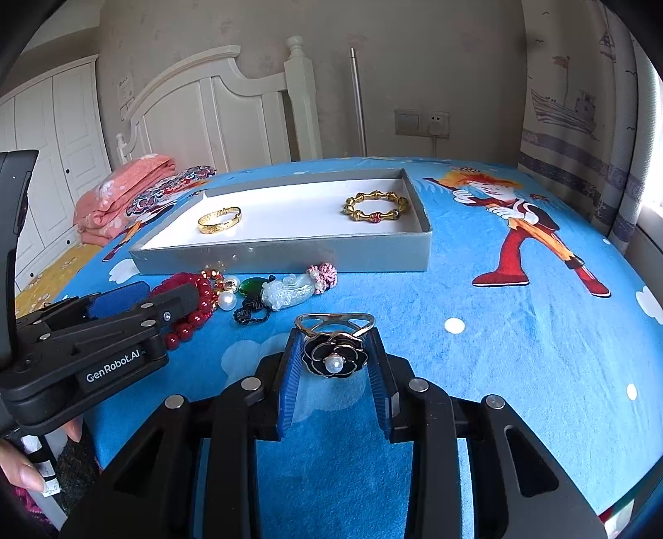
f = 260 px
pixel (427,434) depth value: 5.3 cm.
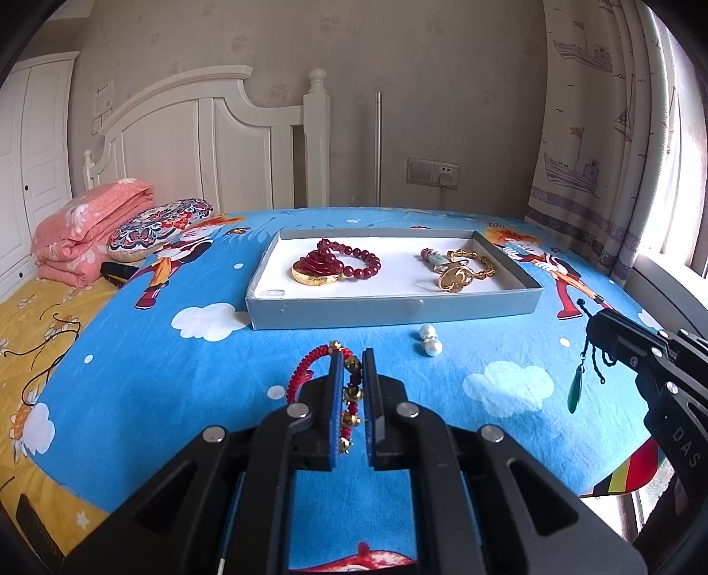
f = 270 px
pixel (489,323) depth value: 24.1 cm.
